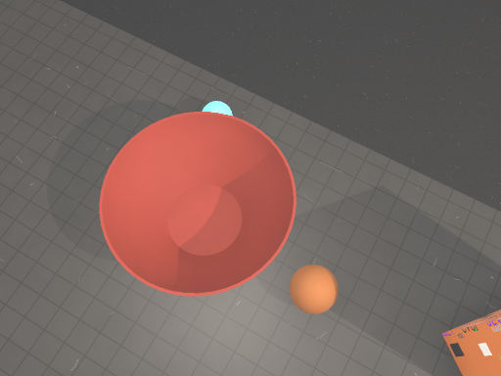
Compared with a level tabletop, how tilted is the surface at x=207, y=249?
about 1°

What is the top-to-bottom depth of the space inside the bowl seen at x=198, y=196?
about 81 millimetres

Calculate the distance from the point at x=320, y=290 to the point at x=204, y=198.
about 197 millimetres

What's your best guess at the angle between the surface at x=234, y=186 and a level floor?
about 48°

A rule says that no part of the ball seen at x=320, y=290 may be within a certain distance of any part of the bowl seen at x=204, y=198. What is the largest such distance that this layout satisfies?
about 43 millimetres

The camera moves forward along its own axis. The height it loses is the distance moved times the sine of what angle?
about 68°

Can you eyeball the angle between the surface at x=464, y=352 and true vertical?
about 0°

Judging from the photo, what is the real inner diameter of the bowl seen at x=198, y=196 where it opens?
about 217 millimetres

